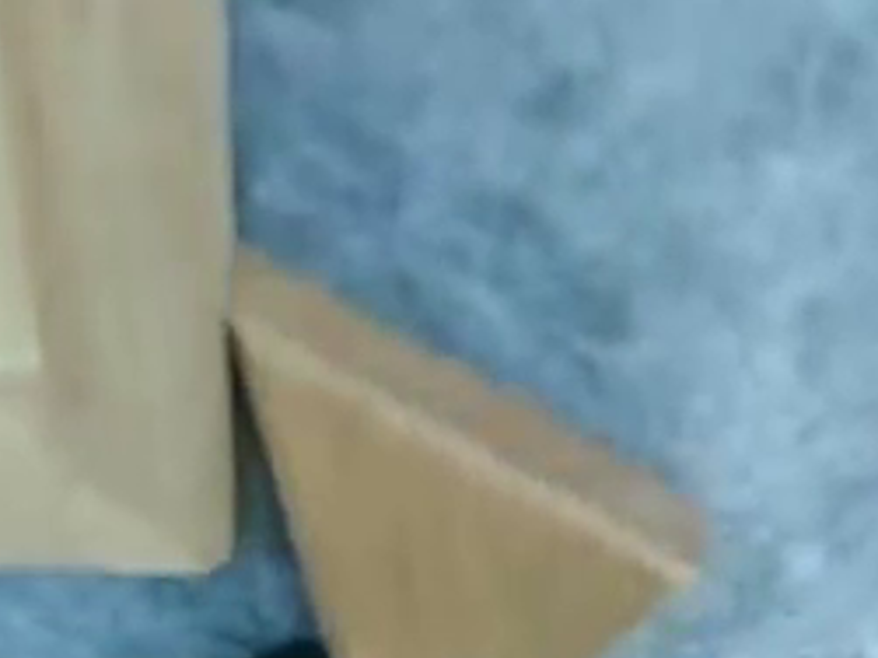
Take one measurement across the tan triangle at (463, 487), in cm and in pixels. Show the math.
True size ≈ 2.0 cm
Endpoints: (294, 543), (600, 443)
Apparent size = sqrt((600 - 294)^2 + (543 - 443)^2) = 322 px
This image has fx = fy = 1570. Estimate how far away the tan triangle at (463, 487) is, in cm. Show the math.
Distance from the camera = focal length * true size / apparent size = 1570 * 2.0 / 322 = 9.8 cm
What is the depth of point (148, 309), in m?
0.083
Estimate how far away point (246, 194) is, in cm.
8.7
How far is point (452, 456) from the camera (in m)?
0.091
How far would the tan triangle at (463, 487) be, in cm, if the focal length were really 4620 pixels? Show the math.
Distance from the camera = focal length * true size / apparent size = 4620 * 2.0 / 322 = 28.7 cm
